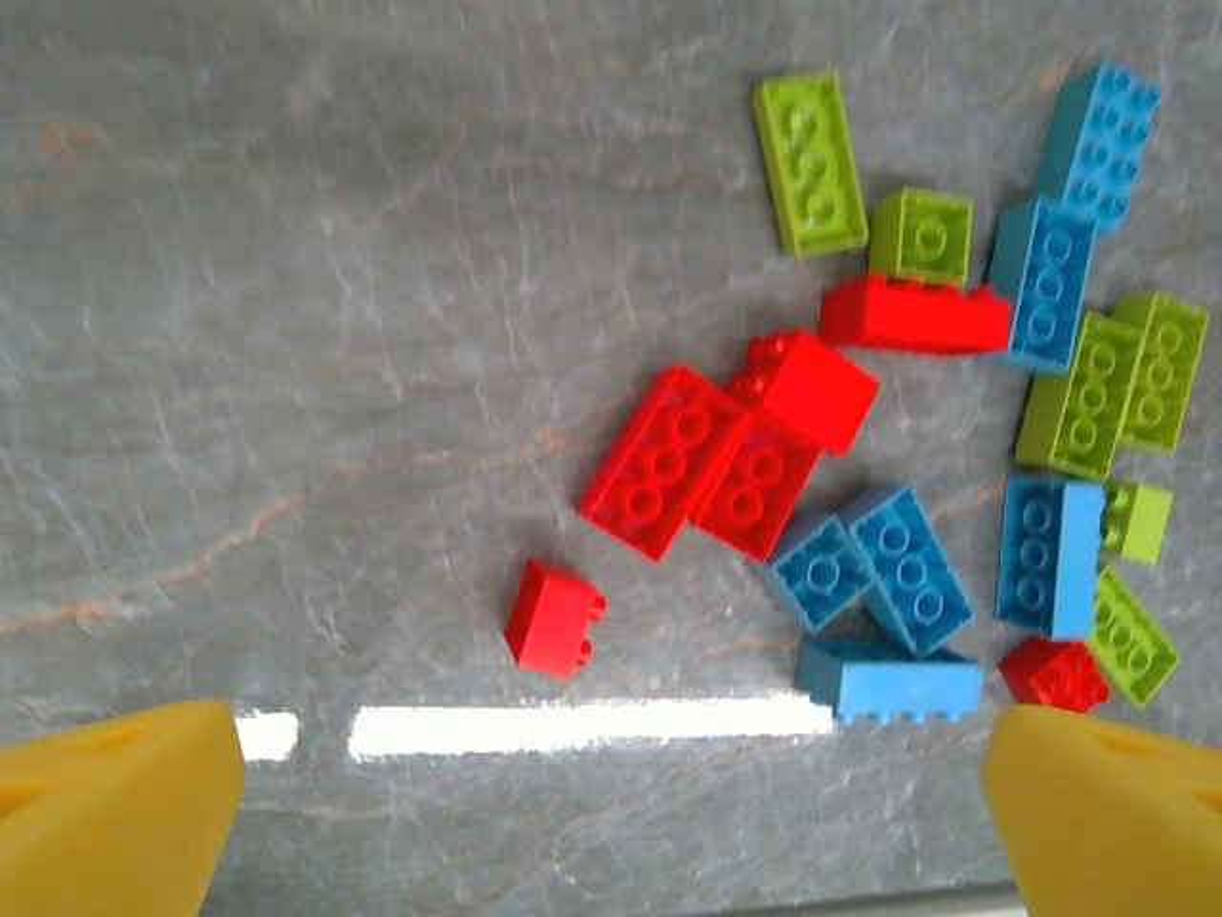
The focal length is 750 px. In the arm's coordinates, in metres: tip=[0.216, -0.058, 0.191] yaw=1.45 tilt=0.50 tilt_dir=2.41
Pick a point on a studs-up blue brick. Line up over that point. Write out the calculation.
Studs-up blue brick: pixel (1051, 516)
Where the gripper would land: (462, 537)
Offset right in the image ≈ 0.236 m
Offset up in the image ≈ -0.002 m
Image right, in the arm's axes = (cos(yaw), sin(yaw)) = (cos(1.45), sin(1.45)) = (0.121, 0.993)
Image up, in the arm's axes = (-sin(yaw), cos(yaw)) = (-0.993, 0.121)
Move = offset right × image right + offset up × image up = 0.236 × (0.121, 0.993) + (-0.002) × (-0.993, 0.121) = (0.031, 0.234) m
Goal = tip + move = (0.216, -0.058) + (0.031, 0.234) = (0.247, 0.176) m
Length of the move = √(0.031² + 0.234²) = 0.236 m
Lined up to begin with (within 0.02 m)? 0.236 ≥ 0.02, so no
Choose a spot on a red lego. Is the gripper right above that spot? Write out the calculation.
Red lego: pixel (884, 314)
Where the gripper would land: (462, 537)
Offset right in the image ≈ 0.151 m
Offset up in the image ≈ 0.078 m
Image right, in the arm's axes = (cos(yaw), sin(yaw)) = (cos(1.45), sin(1.45)) = (0.121, 0.993)
Image up, in the arm's axes = (-sin(yaw), cos(yaw)) = (-0.993, 0.121)
Move = offset right × image right + offset up × image up = 0.151 × (0.121, 0.993) + 0.078 × (-0.993, 0.121) = (-0.059, 0.159) m
Goal = tip + move = (0.216, -0.058) + (-0.059, 0.159) = (0.157, 0.101) m
Length of the move = √((-0.059)² + 0.159²) = 0.170 m
Lined up (within 0.02 m)? 0.170 ≥ 0.02, so no
